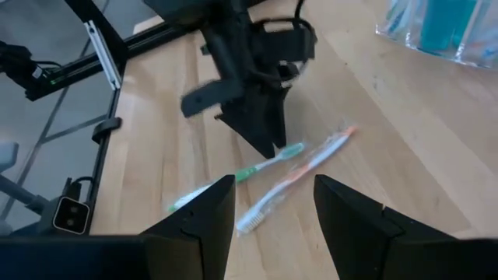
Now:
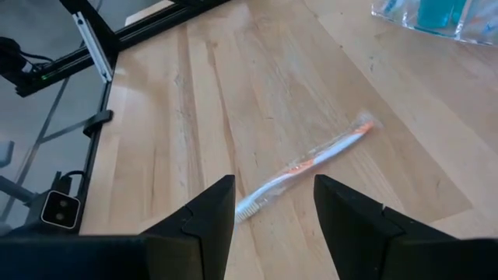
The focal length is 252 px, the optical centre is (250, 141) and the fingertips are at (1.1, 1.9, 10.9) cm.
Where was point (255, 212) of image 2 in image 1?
[261, 222]
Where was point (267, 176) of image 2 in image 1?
[270, 184]
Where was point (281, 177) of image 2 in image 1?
[282, 184]
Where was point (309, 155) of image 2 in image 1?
[306, 159]
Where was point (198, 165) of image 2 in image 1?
[206, 174]
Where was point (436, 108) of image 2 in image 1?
[436, 128]
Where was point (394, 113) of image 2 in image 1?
[396, 130]
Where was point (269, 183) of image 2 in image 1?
[272, 191]
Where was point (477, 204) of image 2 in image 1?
[476, 224]
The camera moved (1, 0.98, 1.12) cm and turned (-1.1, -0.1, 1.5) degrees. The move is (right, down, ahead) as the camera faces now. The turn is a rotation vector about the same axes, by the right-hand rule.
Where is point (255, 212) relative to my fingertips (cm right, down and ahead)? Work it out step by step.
In image 1: (261, 222)
Lens distortion: small
With the camera's turn undone = (261, 222) rotated by (1.1, 0.1, -1.5) degrees = (263, 216)
Disparity in x = 263 − 255 = 8 px, too small to triangulate
Depth ≈ 26.4 cm
Right of the camera = (x − centre x) × depth ÷ focal length = (255 − 250) × 26.4 ÷ 252 = 0.5 cm
Down from the camera = (y − centre y) × depth ÷ focal length = (212 − 141) × 26.4 ÷ 252 = 7.4 cm
Offset = (right, down, depth) − fingertips = (0.5, 7.4, 26.4) − (1.1, 1.9, 10.9) = (-0.6, 5.5, 15.5) cm
Between the fingers? no
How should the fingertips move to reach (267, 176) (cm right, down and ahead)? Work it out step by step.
In image 1: (270, 184)
Lens distortion: small
With the camera's turn undone = (270, 184) rotated by (1.1, 0.1, -1.5) degrees = (271, 179)
Disparity in x = 271 − 267 = 4 px, too small to triangulate
Depth ≈ 28.3 cm
Right of the camera = (x − centre x) × depth ÷ focal length = (267 − 250) × 28.3 ÷ 252 = 1.9 cm
Down from the camera = (y − centre y) × depth ÷ focal length = (176 − 141) × 28.3 ÷ 252 = 3.9 cm
Offset = (right, down, depth) − fingertips = (1.9, 3.9, 28.3) − (1.1, 1.9, 10.9) = (0.8, 2.0, 17.4) cm
Between the fingers? no
